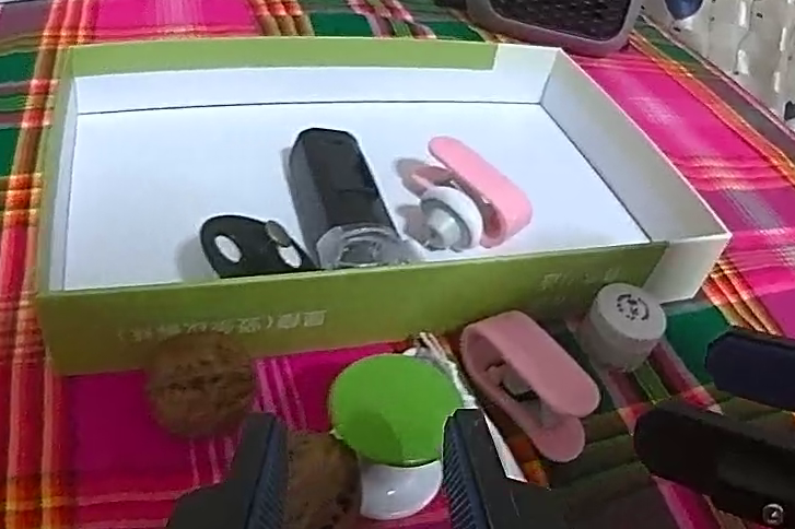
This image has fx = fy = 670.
Suppose the green disc is centered in the frame; which way should the camera turn to center the brown ball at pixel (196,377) instead, right or left? left
If only the right half of the picture were blacked out, would the brown ball be mostly blacked out too? no
